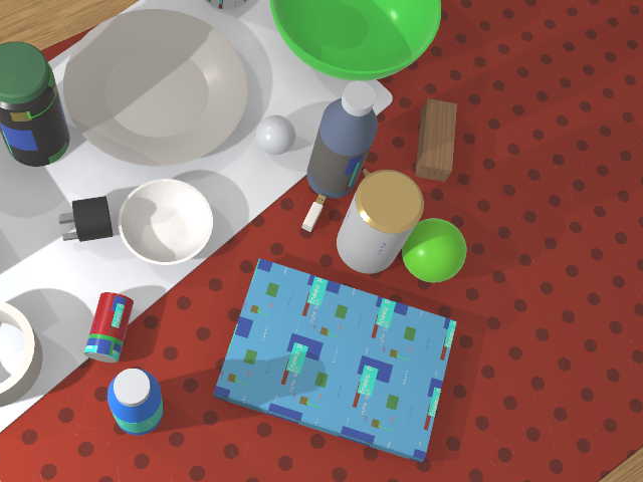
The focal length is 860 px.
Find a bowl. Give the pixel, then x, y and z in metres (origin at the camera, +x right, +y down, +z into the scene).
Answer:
[165, 222], at (-0.163, -0.019, 0.897)

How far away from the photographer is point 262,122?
3.027 feet

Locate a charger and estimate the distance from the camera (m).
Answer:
(88, 220), 0.846 m

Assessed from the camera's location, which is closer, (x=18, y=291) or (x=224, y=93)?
(x=18, y=291)

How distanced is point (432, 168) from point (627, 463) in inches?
40.92

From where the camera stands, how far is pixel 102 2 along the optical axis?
6.313 ft

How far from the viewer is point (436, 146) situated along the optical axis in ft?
3.123

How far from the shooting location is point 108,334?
2.679 feet

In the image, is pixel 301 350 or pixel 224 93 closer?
pixel 301 350

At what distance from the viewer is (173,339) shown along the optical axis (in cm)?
85.9

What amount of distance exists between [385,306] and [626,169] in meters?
0.350

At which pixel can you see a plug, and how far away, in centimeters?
[313, 213], 91.7 centimeters

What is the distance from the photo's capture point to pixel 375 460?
0.844 meters

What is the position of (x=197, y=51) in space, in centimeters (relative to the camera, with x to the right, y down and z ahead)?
(-14.0, -21.4, 97.3)

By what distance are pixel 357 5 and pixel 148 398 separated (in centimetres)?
54.4

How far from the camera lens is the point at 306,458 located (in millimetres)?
835

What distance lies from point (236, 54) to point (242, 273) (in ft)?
0.830

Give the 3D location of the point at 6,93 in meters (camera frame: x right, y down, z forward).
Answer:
(-0.283, -0.132, 0.774)

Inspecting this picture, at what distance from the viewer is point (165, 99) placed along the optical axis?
0.950 metres
